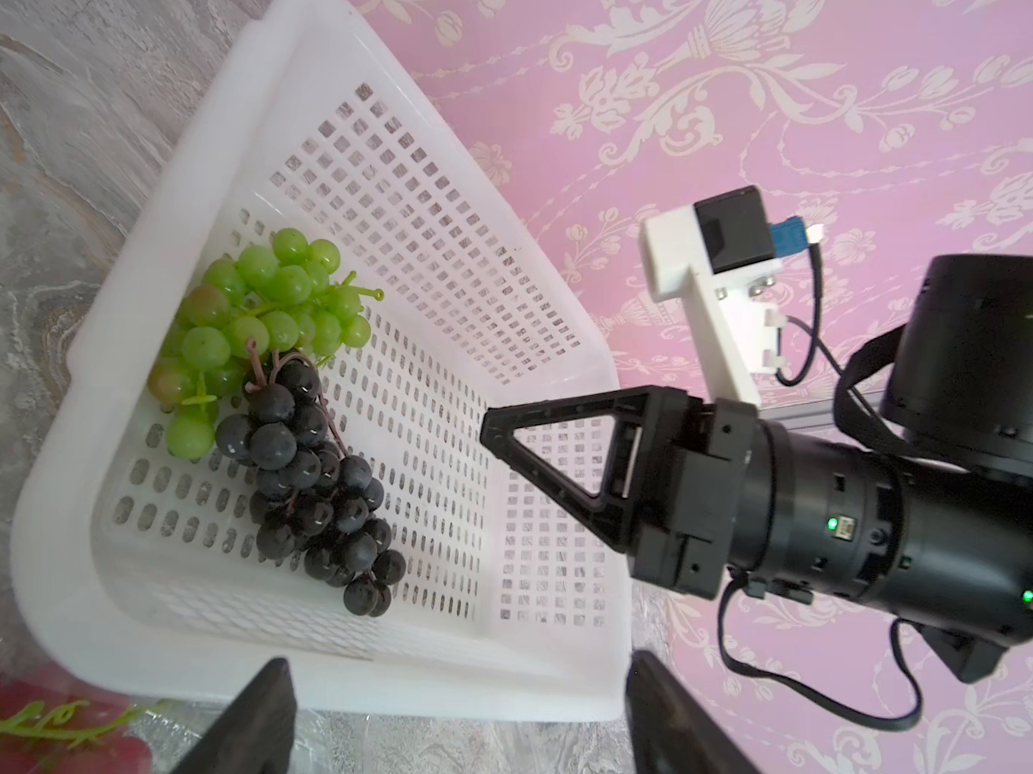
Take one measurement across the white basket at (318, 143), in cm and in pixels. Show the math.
Physical span ~ 26.0 cm
Opposite edges: (311, 707), (364, 22)
Span in the image = sqrt((364 - 311)**2 + (707 - 22)**2) = 687 px
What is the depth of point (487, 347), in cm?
39.7
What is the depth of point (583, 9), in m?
0.38
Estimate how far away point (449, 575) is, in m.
0.36
